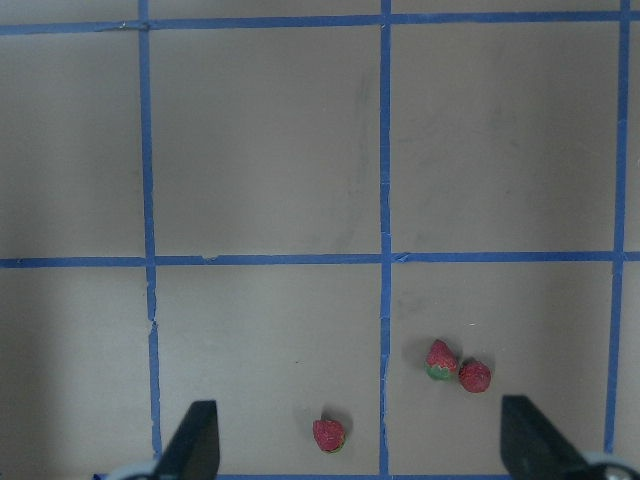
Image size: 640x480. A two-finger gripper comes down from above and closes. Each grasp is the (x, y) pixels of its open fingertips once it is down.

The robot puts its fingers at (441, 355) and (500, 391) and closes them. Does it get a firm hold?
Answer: No

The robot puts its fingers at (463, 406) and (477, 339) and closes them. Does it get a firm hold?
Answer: Yes

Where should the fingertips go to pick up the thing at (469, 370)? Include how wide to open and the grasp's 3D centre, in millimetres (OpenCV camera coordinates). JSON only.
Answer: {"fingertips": [[451, 389], [491, 357]], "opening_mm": 52, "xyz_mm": [154, 135, 475]}

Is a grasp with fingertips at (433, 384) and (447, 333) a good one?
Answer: Yes

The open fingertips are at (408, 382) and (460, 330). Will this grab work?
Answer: Yes

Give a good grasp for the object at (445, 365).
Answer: [[415, 373], [458, 344]]

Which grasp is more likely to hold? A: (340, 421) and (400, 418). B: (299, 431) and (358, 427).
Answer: B

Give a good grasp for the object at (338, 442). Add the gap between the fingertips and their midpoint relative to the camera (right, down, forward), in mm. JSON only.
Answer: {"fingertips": [[303, 430], [354, 430]], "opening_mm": 52, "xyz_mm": [8, 196, 483]}

